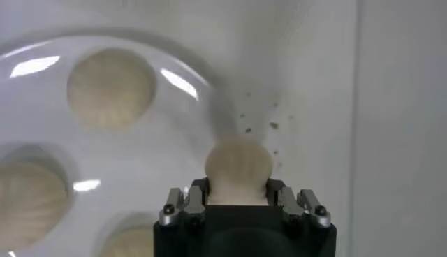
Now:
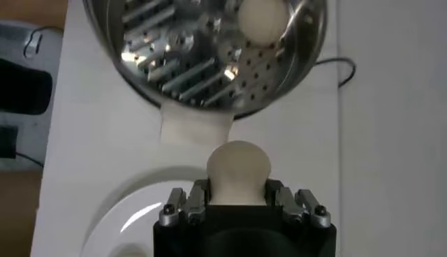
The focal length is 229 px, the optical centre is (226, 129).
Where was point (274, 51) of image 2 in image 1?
out of view
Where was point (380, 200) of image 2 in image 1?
[398, 118]
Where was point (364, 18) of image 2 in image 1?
out of view
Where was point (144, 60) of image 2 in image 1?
out of view
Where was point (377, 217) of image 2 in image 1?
[393, 139]
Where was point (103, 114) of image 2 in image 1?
out of view
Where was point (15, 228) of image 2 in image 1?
out of view
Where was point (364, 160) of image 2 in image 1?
[383, 66]
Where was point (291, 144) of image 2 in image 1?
[295, 27]
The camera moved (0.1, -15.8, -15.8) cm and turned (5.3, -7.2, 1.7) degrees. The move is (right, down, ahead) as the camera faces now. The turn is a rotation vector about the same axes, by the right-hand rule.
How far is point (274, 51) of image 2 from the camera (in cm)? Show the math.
Same point in image 1: out of view, so can't triangulate
Estimated depth ≈ 35.1 cm
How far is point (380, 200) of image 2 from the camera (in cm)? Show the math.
Same point in image 1: (398, 118)
Lens distortion: small
Corrected for the turn = (398, 118) rotated by (-5.3, 7.2, -1.7) degrees = (448, 133)
Shift in x = 448 - 380 = 68 px
Pixels from centre = 448 - 226 = 222 px
Depth = (focal length × move right - pixels from centre × move ahead) / shift = (229 × 0.1 - 222 × (-15.8)) / 68 = (22.9 - (-3507.6)) / 68 = 3530.5 / 68 = 51.9 cm
